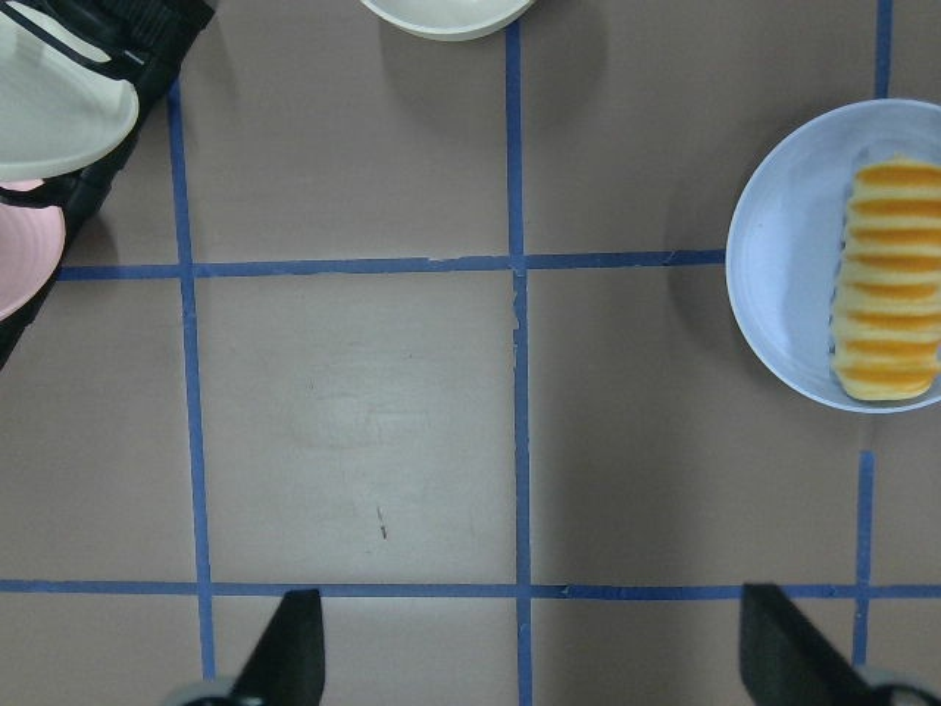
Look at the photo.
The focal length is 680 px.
lateral correction for the plate seen at 785,231: right
range to the bread from gripper tips: 377 mm
the plate seen at 785,231 depth value: 464 mm
